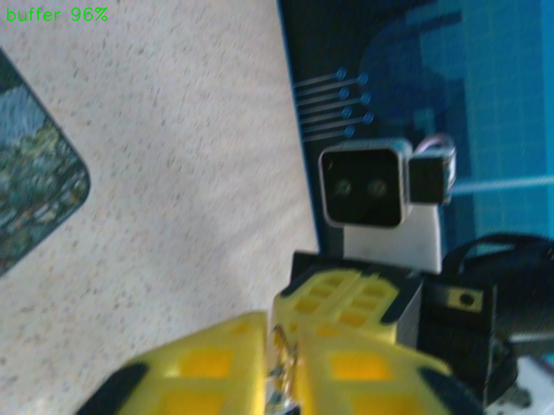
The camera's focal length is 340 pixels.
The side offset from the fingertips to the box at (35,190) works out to 9.2 centimeters to the left.
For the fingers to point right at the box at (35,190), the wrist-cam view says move up.
